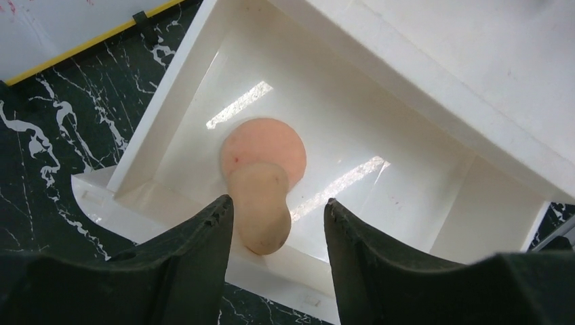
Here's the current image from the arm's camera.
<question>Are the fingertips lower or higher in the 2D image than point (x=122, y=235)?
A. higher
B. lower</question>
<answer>A</answer>
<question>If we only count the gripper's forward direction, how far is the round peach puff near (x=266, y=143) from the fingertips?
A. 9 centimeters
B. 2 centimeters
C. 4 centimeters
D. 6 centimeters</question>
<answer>D</answer>
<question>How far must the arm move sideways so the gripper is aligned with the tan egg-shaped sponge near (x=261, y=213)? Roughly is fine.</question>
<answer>1 centimeter to the left</answer>
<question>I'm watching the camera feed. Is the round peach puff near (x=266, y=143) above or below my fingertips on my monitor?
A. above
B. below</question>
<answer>A</answer>
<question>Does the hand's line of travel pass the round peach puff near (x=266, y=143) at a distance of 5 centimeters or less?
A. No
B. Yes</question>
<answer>B</answer>
